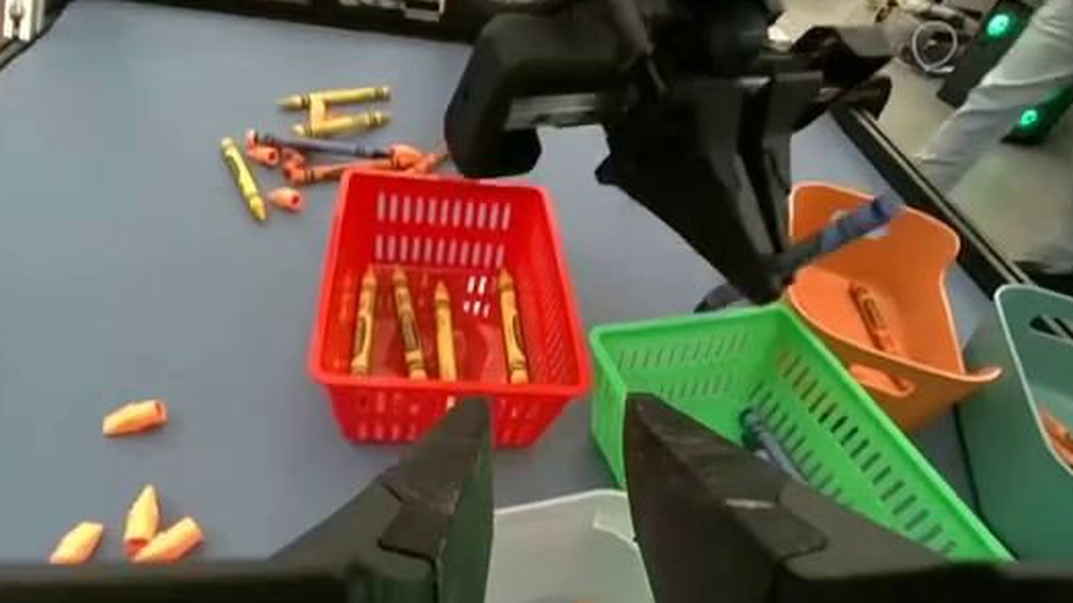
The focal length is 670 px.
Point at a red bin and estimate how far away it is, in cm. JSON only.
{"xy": [458, 230], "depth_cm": 38.1}
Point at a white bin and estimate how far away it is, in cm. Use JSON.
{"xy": [567, 558], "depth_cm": 24.2}
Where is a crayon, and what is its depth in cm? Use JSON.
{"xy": [511, 333], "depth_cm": 35.3}
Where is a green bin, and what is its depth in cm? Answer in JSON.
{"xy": [731, 359], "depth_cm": 33.0}
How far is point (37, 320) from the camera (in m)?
0.33
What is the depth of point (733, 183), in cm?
23.2
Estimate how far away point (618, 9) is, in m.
0.22
